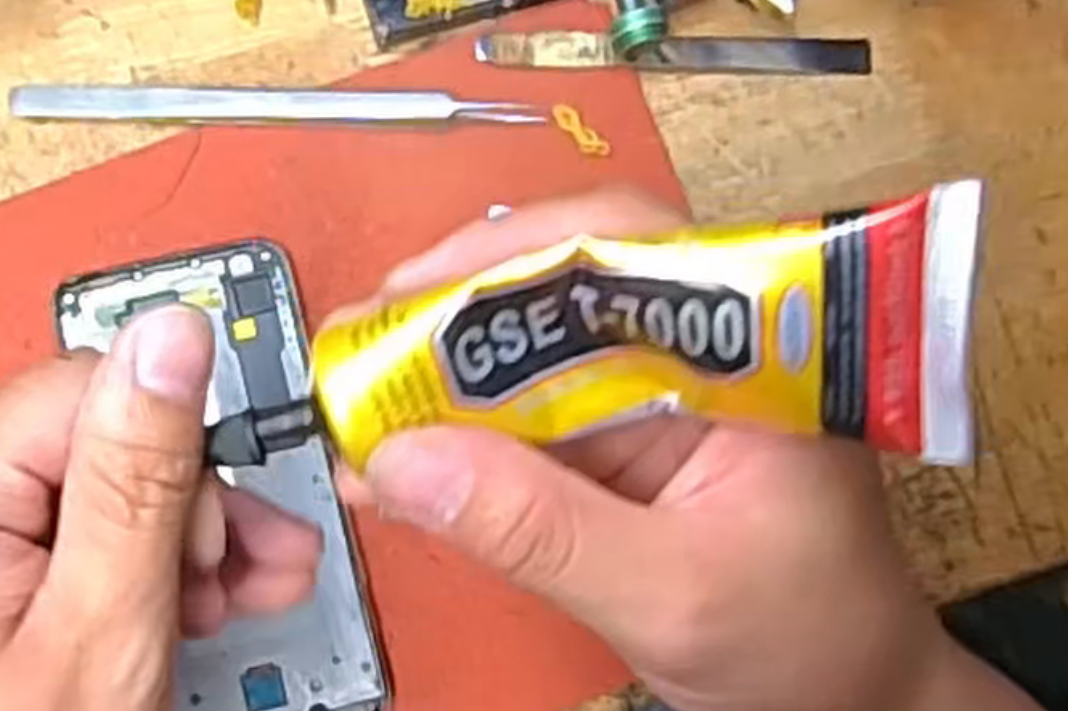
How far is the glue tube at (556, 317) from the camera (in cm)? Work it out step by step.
Edge pixels: (212, 429), (972, 419)
True size ≈ 14.0 cm
Size in the image = √((972 − 212)² + (429 − 419)²) = 760 px
Focal length ≈ 1220 px
Depth = focal length × true size ÷ size in the image = 1220 × 14.0 ÷ 760 = 22.5 cm
